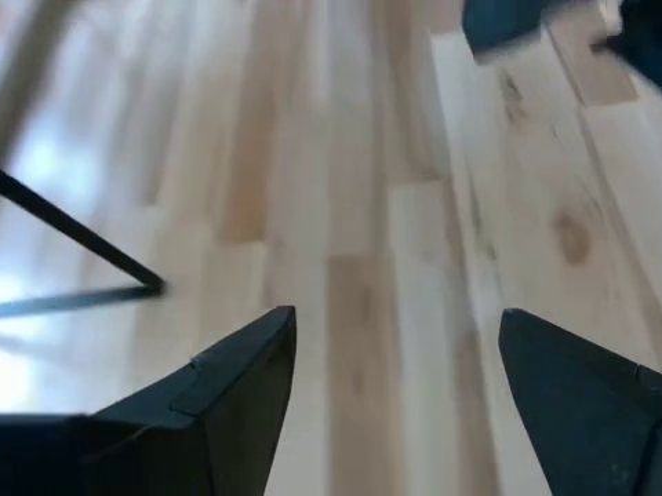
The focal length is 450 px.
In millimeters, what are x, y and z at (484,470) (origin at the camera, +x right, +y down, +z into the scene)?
(76, 110, 213)

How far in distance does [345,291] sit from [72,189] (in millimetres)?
258

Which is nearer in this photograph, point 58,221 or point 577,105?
point 58,221

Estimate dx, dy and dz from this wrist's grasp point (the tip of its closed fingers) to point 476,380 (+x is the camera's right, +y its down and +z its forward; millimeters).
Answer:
(59, 52, 125)

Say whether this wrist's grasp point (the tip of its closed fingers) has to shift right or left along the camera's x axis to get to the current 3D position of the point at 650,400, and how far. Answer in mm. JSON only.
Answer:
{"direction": "right", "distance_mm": 27}

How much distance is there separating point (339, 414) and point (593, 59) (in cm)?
30.3

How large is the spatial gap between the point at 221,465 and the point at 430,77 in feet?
1.103

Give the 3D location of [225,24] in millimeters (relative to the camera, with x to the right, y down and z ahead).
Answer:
(-102, -218, 443)

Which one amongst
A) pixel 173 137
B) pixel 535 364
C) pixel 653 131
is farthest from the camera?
pixel 173 137

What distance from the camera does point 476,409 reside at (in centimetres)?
22.7

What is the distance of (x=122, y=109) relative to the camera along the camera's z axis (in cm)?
41.9

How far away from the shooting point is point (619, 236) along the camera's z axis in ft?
0.813

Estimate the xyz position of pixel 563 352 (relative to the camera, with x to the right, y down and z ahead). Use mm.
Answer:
(42, 19, 78)

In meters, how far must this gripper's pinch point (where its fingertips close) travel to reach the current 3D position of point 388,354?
0.151

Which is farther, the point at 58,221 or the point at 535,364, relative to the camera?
the point at 58,221

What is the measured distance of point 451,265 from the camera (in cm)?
26.7

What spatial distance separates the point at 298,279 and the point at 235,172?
4.30 inches

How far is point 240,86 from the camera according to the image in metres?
0.394

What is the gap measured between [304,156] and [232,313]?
12.7cm

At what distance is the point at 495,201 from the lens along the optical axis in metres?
0.279

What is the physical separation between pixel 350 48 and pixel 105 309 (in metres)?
0.280

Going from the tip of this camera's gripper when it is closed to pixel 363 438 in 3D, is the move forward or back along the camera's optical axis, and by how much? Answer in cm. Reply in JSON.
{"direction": "forward", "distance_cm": 12.7}

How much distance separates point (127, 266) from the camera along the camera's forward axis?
27.8cm

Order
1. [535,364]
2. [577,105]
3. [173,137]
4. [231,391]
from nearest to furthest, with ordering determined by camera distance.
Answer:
1. [231,391]
2. [535,364]
3. [577,105]
4. [173,137]

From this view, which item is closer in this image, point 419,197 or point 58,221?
point 58,221

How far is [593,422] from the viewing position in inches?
2.69

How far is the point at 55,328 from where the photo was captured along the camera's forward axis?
1.057 feet
